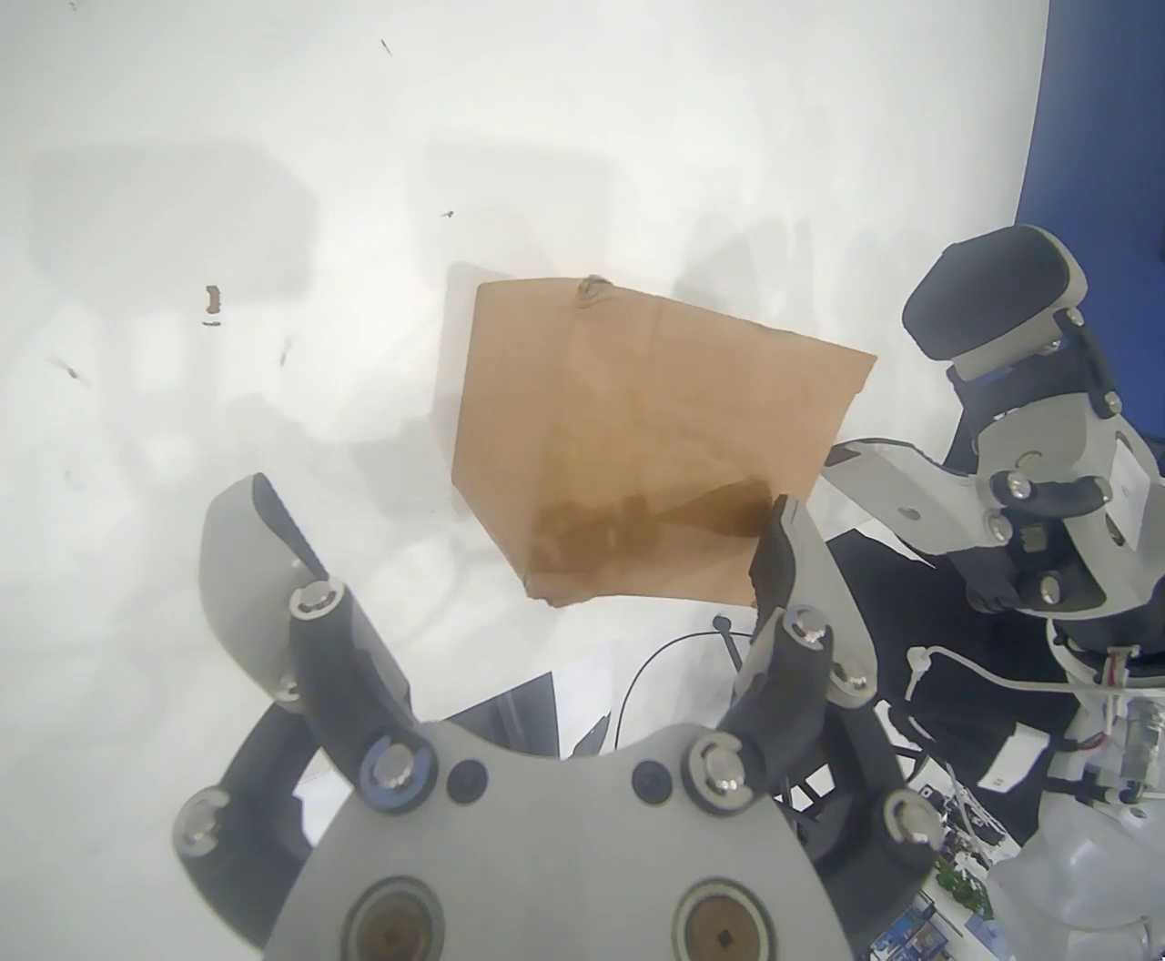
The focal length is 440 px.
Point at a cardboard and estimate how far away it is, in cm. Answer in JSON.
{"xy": [633, 435], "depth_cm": 10.1}
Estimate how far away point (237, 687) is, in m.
0.169
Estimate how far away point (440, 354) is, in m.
0.159
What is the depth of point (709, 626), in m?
1.578
